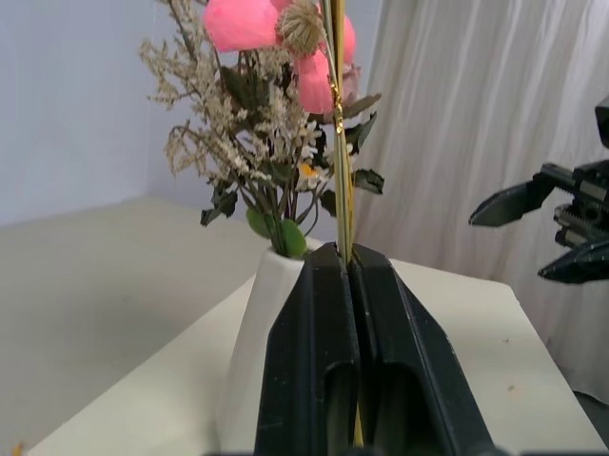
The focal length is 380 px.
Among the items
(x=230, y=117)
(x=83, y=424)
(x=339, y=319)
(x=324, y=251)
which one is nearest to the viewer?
(x=339, y=319)

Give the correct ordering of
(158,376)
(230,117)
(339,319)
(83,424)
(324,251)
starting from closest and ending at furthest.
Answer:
(339,319), (324,251), (230,117), (83,424), (158,376)

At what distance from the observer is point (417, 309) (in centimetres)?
6.9

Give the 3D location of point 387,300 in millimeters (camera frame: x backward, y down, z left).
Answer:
(-70, 13, -16)

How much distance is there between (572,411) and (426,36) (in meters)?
1.281

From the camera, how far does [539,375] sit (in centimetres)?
40.6

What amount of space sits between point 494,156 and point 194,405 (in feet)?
4.402

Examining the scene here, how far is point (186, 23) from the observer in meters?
0.183

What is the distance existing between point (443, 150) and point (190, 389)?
1265mm

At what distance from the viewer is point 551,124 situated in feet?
4.185

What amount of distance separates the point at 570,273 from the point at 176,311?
1.204 feet

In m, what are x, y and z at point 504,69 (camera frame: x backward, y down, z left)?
(-1.271, -0.556, -0.690)

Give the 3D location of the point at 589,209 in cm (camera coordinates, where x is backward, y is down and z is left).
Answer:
(-24.9, -1.5, -19.3)

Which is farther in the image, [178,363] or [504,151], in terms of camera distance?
[504,151]

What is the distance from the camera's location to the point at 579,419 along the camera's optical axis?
0.342m

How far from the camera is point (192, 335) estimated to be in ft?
1.240

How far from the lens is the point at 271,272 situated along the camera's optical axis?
8.55 inches

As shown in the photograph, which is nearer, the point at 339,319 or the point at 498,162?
the point at 339,319

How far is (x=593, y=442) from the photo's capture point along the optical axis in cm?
31.4

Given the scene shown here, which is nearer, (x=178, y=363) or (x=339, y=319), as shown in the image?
(x=339, y=319)

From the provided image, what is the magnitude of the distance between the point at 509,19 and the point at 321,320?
5.096 feet

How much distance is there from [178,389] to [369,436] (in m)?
0.279

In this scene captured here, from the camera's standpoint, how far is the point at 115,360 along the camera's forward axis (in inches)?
12.90
